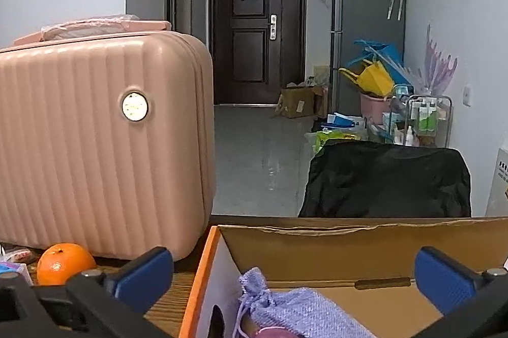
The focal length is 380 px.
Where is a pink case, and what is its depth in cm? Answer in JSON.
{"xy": [58, 166], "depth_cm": 32.3}
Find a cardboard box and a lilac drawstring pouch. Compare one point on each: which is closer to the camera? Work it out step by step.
Cardboard box: pixel (295, 102), depth ~ 412.3 cm
Lilac drawstring pouch: pixel (301, 310), depth ~ 24.6 cm
Depths: 24.6 < 412.3
Answer: lilac drawstring pouch
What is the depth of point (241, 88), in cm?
463.9
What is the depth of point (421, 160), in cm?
108.7
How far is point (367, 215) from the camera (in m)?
1.144
